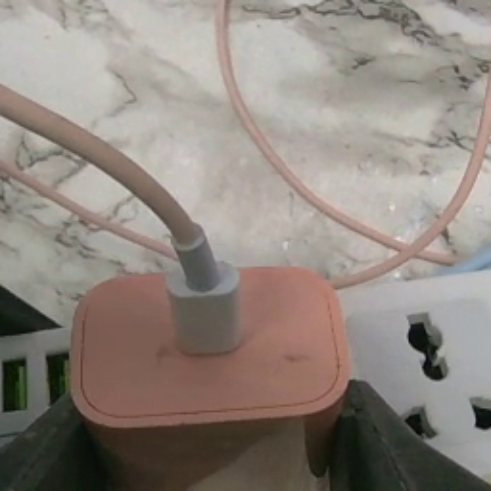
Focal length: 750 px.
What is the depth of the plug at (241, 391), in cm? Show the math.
Physical span ≈ 4.0 cm
Endpoints: (76, 401), (346, 385)
Span in the image = sqrt((346 - 76)^2 + (401 - 385)^2) = 270 px
Distance = focal length * physical span / span in the image = 750 * 4.0 / 270 = 11.1 cm
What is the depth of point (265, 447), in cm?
11.7
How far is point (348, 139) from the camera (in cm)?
25.6
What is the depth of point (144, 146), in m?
0.274
